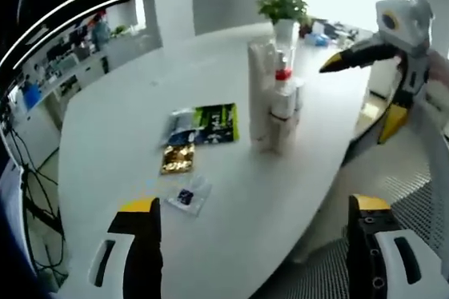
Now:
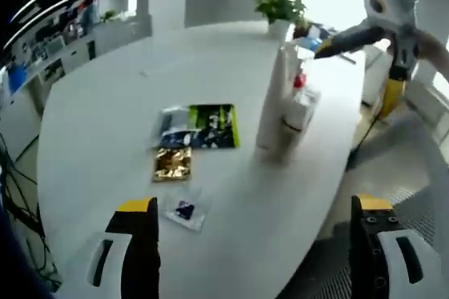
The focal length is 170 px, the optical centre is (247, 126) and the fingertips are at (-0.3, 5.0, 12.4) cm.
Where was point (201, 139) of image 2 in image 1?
[204, 136]
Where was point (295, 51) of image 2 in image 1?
[270, 47]
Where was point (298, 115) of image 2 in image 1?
[281, 105]
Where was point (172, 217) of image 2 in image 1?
[174, 202]
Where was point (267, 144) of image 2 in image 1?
[260, 136]
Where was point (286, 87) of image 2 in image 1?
[266, 80]
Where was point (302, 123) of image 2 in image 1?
[286, 113]
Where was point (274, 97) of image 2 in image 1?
[256, 90]
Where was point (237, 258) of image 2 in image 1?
[230, 240]
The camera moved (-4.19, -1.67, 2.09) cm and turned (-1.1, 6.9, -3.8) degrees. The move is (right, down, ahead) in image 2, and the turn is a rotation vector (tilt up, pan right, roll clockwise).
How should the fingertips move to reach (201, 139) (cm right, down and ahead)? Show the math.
Same point in image 1: (204, 136)
Lens distortion: small
With the camera's turn undone = (204, 136) rotated by (1.1, -6.9, 3.8) degrees = (181, 129)
Parallax in x = 181 - 201 = -20 px
Pixels from centre = 181 - 247 = -66 px
Depth = (focal length * move right - pixels from centre * move ahead) / parallax = (170 * (-4.19) - (-66) * 2.09) / (-20) = (-712.3 - (-137.94)) / (-20) = -574.36 / (-20) = 28.7 cm
Right of the camera: about -8.1 cm
Down from the camera: about 2.2 cm
From the fingertips = (right, down, depth) - fingertips = (-8.1, 2.2, 28.7) - (-0.3, 5.0, 12.4) = (-7.8, -2.8, 16.3) cm
Would the fingertips close on that exact spot? no
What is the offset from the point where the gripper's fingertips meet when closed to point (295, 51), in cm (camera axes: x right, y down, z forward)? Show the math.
Same point in image 1: (270, 47)
Lens distortion: too large to triangulate
Estimated depth: about 17.9 cm
Right of the camera: about 5.6 cm
Down from the camera: about -8.7 cm
From the fingertips = (right, down, depth) - fingertips = (5.6, -8.7, 17.9) - (-0.3, 5.0, 12.4) = (5.9, -13.7, 5.5) cm
Would the fingertips close on that exact spot? no
